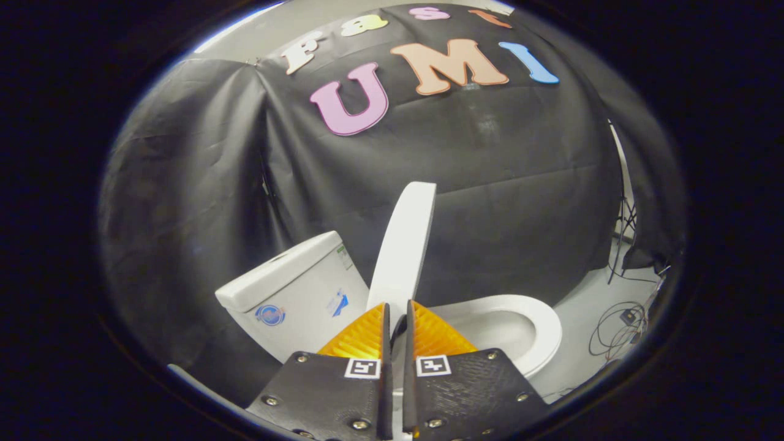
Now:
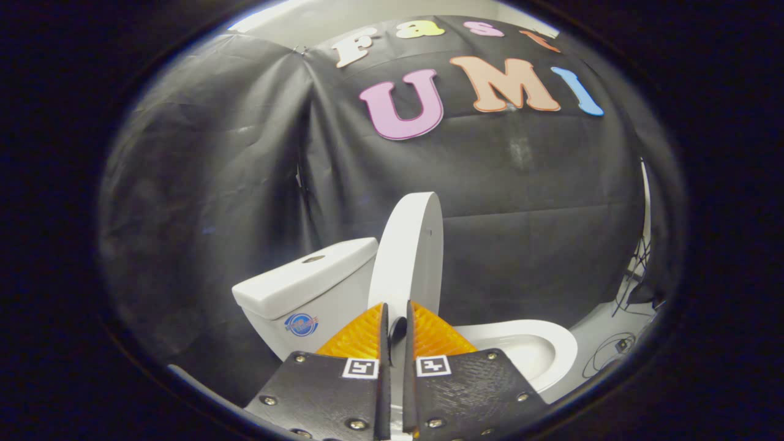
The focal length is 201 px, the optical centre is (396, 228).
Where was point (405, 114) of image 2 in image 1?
[353, 109]
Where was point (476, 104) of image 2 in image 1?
[419, 88]
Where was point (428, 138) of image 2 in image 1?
[378, 129]
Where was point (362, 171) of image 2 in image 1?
[321, 170]
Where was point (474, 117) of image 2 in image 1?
[420, 102]
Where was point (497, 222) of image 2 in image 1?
[456, 199]
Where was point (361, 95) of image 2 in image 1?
[311, 98]
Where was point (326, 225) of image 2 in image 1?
[295, 225]
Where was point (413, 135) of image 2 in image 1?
[363, 127]
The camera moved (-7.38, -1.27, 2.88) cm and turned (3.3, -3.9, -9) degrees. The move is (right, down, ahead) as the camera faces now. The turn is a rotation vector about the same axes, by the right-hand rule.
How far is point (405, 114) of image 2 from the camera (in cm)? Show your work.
Match in image 1: (353, 109)
Lens distortion: too large to triangulate
Depth ≈ 63.6 cm
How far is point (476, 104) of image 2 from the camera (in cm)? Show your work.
Match in image 1: (419, 88)
Lens distortion: too large to triangulate
Depth ≈ 52.2 cm
